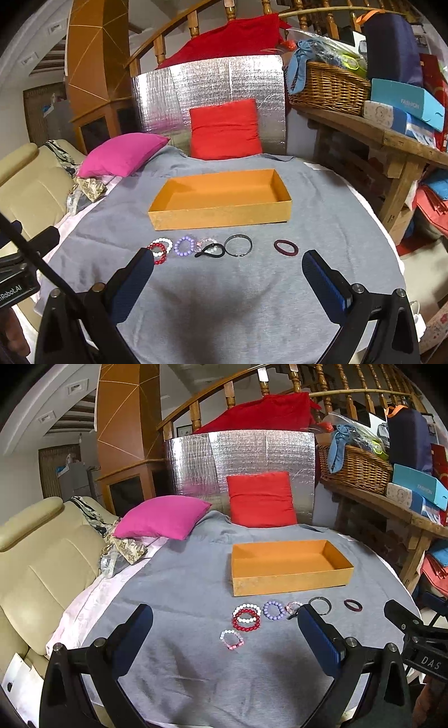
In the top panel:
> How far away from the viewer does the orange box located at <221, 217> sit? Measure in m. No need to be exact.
0.42 m
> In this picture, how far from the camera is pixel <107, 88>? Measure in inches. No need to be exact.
33 in
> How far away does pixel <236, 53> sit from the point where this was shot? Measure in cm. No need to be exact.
88 cm
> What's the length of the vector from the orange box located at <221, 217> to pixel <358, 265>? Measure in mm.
345 mm
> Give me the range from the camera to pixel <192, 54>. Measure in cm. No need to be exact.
91 cm
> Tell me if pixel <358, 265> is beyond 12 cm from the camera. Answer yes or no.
yes
